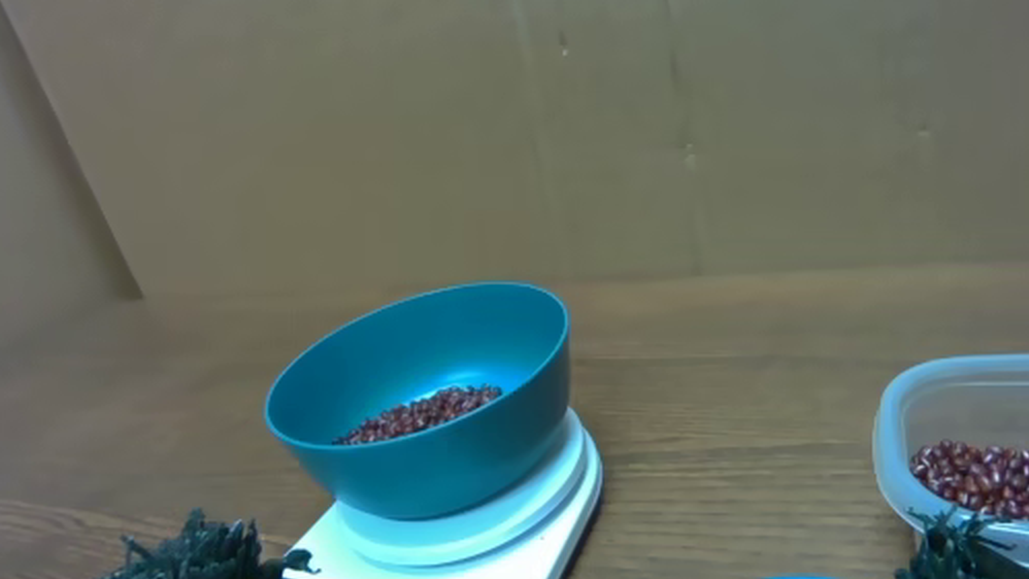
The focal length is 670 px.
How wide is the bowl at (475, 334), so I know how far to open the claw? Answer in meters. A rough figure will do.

~0.14 m

